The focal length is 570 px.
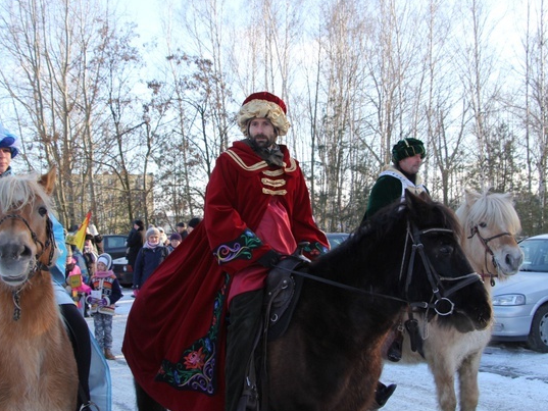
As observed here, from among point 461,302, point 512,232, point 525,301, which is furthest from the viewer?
point 525,301

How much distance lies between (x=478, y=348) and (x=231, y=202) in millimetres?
2674

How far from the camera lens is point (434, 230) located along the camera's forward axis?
320cm

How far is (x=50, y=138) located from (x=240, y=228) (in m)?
24.9

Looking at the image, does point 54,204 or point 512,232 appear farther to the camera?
point 512,232

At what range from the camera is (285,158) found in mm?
3878

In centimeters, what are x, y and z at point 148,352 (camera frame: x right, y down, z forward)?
(-85, 99, 383)

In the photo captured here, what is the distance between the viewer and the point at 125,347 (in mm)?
4008

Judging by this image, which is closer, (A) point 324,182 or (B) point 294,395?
(B) point 294,395

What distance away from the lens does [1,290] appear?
3049 millimetres

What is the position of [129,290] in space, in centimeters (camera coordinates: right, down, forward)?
(-510, 298, 2001)

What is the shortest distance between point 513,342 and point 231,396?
6.96 m

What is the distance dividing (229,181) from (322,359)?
1249 mm

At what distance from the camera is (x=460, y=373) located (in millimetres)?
5028

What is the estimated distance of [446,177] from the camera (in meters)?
26.7

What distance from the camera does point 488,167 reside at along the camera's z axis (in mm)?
22834

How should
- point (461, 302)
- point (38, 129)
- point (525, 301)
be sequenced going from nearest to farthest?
point (461, 302) → point (525, 301) → point (38, 129)

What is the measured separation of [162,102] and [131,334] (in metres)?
26.1

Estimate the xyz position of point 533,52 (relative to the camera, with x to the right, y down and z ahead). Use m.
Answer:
(11.12, -6.57, 25.20)

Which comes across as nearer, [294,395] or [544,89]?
[294,395]

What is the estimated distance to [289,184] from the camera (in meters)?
3.86

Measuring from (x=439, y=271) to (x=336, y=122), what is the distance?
2596cm

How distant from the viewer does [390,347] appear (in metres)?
4.68
